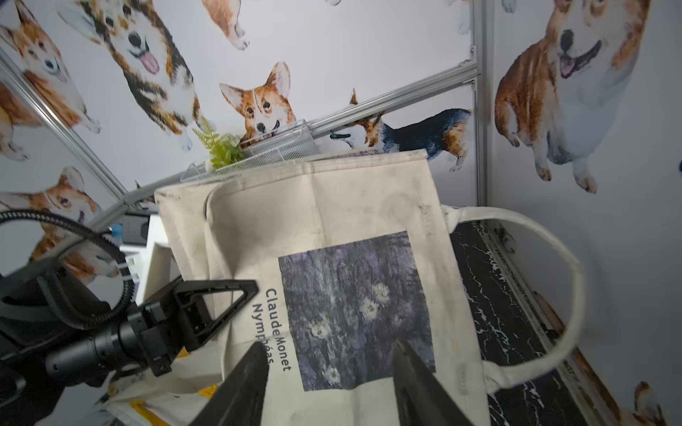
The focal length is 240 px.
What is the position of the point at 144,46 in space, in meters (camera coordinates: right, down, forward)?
(-0.476, -0.404, 0.609)

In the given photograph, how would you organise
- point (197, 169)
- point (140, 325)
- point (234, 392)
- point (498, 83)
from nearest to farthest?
1. point (234, 392)
2. point (140, 325)
3. point (498, 83)
4. point (197, 169)

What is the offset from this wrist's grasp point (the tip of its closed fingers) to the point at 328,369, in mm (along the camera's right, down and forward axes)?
(-4, 100, 157)

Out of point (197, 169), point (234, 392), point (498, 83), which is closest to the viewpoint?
point (234, 392)

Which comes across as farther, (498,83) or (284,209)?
(498,83)

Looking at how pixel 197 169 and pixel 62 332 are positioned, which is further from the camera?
pixel 197 169

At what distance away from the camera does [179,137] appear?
735mm

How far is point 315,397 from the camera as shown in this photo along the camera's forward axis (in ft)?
0.831

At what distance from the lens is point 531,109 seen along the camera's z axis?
438 mm

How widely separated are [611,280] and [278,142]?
69.9 cm

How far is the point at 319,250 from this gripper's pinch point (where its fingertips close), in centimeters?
17.0

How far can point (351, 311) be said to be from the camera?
0.836 feet

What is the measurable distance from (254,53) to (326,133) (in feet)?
0.840

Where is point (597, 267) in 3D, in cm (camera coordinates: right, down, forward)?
(40.1, 7.1, 35.8)

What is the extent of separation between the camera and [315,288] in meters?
0.260

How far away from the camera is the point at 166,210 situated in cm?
23.1

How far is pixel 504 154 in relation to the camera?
0.577 m

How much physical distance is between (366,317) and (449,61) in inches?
23.16

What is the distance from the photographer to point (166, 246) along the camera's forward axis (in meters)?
0.244

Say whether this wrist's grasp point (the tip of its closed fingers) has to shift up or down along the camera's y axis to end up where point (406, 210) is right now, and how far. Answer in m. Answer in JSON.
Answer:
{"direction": "up", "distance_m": 0.056}

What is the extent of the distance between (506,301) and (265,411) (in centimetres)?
54.1

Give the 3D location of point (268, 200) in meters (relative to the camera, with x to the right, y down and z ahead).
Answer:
(-0.068, -0.016, 0.256)

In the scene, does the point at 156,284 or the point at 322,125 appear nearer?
the point at 156,284

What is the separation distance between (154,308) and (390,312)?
0.747 ft

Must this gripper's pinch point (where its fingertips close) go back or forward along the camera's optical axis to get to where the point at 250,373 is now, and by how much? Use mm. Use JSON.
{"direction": "back", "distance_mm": 20}

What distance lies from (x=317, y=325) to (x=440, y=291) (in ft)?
0.445

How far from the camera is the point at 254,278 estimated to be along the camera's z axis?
0.269 meters
